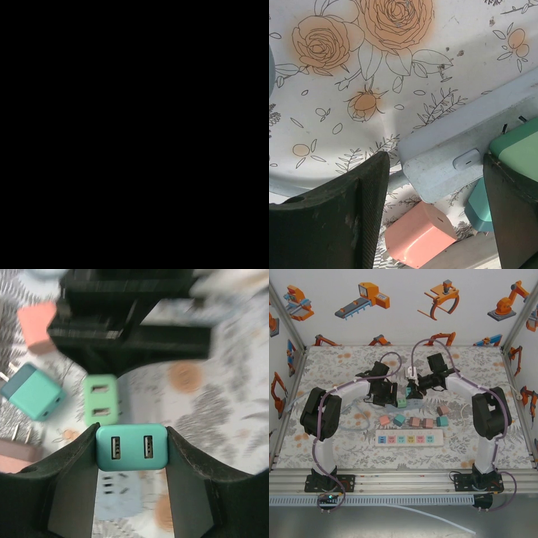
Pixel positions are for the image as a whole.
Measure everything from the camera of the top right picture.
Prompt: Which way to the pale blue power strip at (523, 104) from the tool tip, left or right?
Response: Right

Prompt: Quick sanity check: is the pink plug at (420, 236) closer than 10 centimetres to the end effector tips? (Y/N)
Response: Y

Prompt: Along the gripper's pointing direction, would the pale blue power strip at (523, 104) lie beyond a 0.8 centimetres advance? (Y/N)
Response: Y

